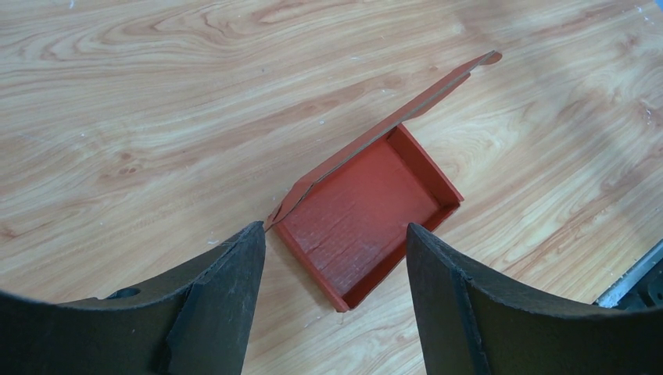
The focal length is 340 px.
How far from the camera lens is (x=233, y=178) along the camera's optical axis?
0.247 m

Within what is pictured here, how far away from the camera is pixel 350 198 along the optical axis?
0.265m

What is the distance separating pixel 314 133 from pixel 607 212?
0.305 m

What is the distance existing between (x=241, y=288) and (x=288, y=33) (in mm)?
251

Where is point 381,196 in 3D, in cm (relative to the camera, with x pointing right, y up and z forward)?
(3.5, -0.5, 27.3)

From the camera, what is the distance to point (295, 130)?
0.271 m

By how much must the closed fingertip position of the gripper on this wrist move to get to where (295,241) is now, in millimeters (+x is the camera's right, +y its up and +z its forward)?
(-27, -17, 79)

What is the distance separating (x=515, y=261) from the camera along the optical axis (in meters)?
0.291

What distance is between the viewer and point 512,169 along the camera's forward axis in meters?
0.319

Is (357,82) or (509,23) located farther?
(509,23)

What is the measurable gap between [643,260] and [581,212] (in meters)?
0.081

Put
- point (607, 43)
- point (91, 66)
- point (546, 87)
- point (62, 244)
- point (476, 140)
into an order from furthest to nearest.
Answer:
point (607, 43) > point (546, 87) > point (476, 140) > point (91, 66) > point (62, 244)

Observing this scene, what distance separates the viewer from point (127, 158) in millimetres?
232

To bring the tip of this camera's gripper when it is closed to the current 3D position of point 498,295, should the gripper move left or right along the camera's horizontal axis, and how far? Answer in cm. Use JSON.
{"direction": "right", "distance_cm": 3.7}

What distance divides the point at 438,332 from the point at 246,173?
0.187 m

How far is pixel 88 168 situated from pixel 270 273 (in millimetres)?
140

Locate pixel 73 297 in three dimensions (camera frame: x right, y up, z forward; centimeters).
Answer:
(-15.9, -6.4, 20.2)

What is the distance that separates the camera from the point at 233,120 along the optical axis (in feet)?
0.852

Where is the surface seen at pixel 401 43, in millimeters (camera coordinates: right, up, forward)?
(62, 143, 326)

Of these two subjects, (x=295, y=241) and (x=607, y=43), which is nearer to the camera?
(x=295, y=241)

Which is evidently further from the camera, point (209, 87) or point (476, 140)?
point (476, 140)

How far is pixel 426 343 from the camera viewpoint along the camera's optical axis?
0.375 ft

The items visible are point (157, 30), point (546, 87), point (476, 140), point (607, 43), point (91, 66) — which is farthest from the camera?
point (607, 43)

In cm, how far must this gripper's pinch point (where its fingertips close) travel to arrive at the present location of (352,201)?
11.6

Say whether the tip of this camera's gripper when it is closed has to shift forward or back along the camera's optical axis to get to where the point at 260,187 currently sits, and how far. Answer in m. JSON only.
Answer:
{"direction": "forward", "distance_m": 0.102}

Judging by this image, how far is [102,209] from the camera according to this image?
0.219 meters

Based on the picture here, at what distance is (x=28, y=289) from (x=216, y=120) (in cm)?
15.5
